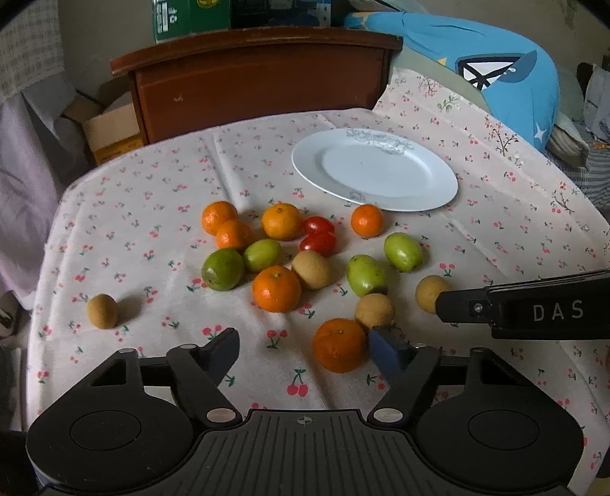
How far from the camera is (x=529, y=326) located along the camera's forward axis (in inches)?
3.02

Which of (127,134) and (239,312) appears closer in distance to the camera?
(239,312)

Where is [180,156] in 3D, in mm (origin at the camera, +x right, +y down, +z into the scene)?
(-176, -151, 351)

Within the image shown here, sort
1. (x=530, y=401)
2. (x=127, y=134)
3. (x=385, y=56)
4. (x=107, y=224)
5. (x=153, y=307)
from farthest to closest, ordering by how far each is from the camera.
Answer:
(x=127, y=134), (x=385, y=56), (x=107, y=224), (x=153, y=307), (x=530, y=401)

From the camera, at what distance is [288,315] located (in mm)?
190

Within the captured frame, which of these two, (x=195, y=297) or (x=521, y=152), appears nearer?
(x=195, y=297)

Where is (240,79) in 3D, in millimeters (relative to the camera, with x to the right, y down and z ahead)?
(-102, -287, 368)

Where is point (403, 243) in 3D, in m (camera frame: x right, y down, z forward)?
(0.074, -0.016, 0.208)

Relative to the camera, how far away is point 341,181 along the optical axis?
0.975ft

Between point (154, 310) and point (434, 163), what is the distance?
0.356 meters

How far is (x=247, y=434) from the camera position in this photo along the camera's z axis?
5.4 cm

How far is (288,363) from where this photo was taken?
166 millimetres

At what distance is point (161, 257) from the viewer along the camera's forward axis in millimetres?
224

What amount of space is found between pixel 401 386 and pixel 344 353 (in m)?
0.078

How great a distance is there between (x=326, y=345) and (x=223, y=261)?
0.091 m

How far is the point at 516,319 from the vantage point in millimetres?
82

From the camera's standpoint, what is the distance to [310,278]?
0.193 metres

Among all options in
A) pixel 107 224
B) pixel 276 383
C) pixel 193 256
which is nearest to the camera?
pixel 276 383

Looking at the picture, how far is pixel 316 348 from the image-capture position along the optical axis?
0.155 meters

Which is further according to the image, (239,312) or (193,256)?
(193,256)

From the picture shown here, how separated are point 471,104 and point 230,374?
1.434 feet

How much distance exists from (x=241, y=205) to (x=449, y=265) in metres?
0.202
